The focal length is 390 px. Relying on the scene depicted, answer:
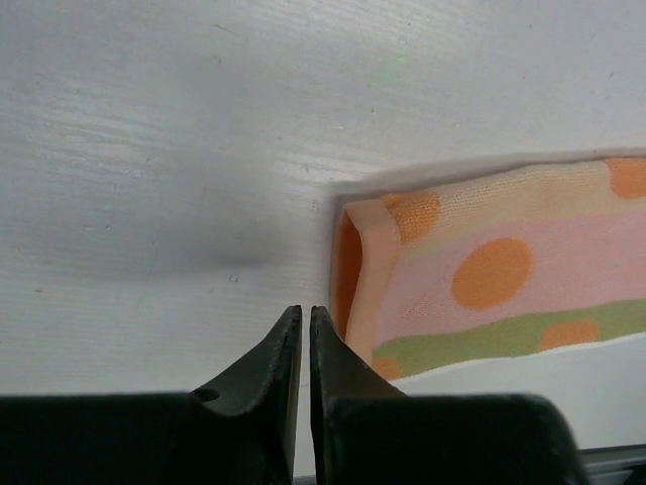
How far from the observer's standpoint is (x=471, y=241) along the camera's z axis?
182mm

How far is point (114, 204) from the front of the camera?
14.2cm

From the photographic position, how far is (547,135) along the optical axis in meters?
0.175

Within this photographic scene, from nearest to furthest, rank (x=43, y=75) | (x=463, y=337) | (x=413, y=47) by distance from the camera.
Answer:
(x=43, y=75) → (x=413, y=47) → (x=463, y=337)

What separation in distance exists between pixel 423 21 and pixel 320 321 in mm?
111

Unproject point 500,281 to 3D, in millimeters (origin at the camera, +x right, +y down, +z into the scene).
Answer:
(87, 18, 200)

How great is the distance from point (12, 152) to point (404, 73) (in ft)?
0.448

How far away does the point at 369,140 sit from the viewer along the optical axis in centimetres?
15.5

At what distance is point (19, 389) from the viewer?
170 millimetres

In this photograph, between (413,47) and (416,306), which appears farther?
(416,306)

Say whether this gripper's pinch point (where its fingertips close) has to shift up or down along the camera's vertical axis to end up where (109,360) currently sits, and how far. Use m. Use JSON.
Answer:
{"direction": "down", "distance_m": 0.027}

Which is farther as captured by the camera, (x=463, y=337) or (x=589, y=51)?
(x=463, y=337)

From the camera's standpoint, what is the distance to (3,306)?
0.150m

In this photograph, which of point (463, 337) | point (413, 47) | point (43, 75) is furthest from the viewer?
point (463, 337)

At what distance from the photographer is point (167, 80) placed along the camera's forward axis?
12.8 cm

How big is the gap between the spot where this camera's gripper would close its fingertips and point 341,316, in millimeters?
38

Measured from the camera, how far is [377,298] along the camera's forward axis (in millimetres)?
171

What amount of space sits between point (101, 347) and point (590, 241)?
244 millimetres

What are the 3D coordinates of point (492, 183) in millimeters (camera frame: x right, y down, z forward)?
(71, -27, 171)

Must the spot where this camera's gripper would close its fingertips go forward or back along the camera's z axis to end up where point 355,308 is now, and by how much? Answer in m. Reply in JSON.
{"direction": "forward", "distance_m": 0.025}

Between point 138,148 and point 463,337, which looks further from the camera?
point 463,337

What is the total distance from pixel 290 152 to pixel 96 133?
66mm

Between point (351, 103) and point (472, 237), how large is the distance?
0.083m

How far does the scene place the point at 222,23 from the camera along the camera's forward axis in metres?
0.124

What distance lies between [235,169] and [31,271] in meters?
0.086

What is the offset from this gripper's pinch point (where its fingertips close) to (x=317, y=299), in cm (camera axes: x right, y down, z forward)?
(0.2, 0.1, 3.8)

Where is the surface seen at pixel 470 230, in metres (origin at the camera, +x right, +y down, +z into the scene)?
(0.064, -0.007, 0.177)
